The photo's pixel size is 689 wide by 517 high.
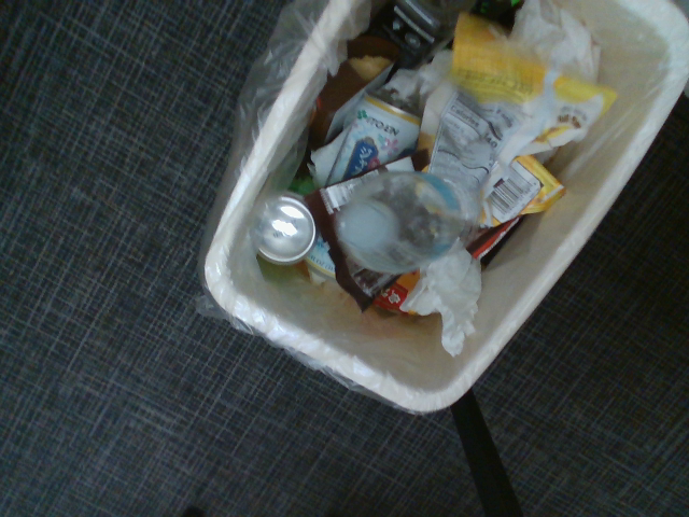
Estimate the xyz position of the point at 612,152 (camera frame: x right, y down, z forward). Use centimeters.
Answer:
(18.4, -6.9, 45.5)

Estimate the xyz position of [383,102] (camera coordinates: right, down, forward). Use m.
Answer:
(0.028, -0.109, 0.476)

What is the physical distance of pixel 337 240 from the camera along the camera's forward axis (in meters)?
0.499

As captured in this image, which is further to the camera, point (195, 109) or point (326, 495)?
point (326, 495)

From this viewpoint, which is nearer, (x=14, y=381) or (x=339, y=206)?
(x=339, y=206)

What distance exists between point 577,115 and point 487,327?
0.538ft

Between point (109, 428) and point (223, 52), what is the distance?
0.531 m

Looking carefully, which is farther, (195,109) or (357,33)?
(195,109)

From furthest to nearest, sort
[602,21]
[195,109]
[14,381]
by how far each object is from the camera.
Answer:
[14,381] > [195,109] > [602,21]

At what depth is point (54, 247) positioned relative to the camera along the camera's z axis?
0.831 meters

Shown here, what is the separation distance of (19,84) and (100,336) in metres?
0.328

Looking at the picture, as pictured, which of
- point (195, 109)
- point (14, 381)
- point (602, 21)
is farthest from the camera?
point (14, 381)

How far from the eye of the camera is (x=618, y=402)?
907mm

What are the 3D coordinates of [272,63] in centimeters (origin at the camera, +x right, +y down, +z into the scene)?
(-4.6, -11.9, 41.2)

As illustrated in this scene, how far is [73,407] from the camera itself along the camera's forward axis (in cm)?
90.0

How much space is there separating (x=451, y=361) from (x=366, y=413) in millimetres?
429

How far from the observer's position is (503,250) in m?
0.540

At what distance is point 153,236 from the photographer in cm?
82.6

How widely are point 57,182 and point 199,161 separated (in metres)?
0.177

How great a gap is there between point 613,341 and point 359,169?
0.550m

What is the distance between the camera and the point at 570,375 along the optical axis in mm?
896

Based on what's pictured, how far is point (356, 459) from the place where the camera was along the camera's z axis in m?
0.924

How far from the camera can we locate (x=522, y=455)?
3.058 ft
